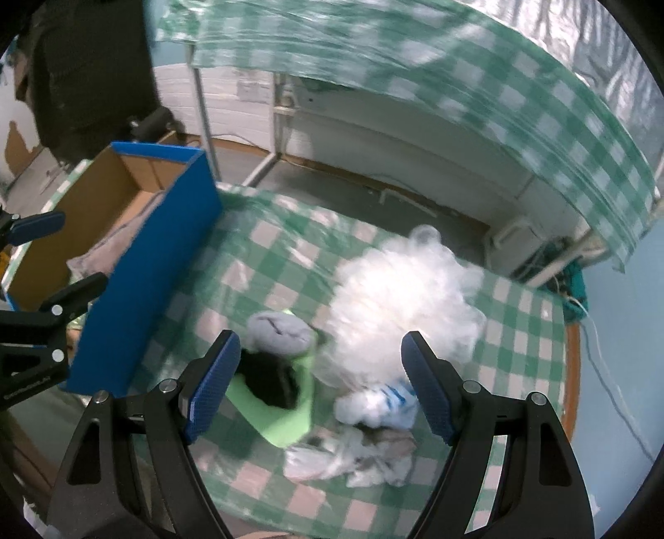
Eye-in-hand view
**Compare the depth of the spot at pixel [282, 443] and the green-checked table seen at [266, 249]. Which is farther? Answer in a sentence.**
The green-checked table seen at [266, 249] is deeper.

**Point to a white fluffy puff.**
[399, 290]

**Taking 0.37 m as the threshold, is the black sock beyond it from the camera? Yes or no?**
No

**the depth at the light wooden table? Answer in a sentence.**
I can't spot any light wooden table.

